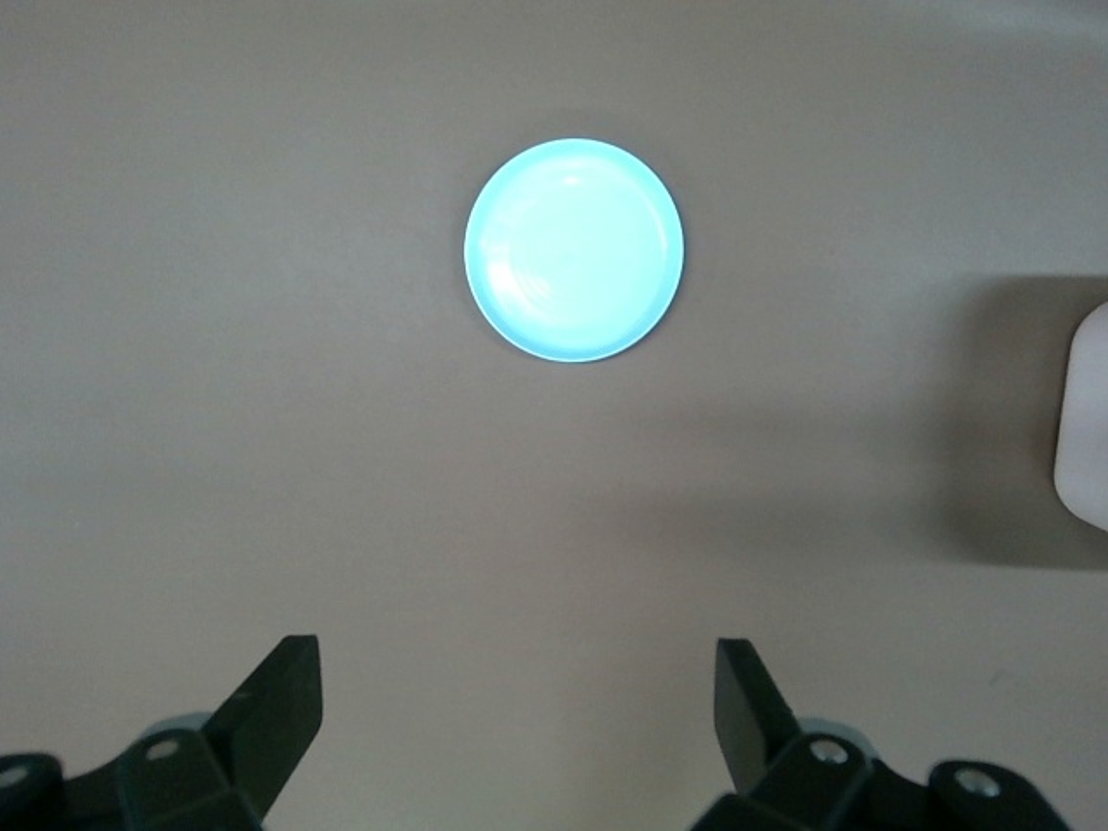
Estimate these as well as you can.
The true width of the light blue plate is 18.7 cm.
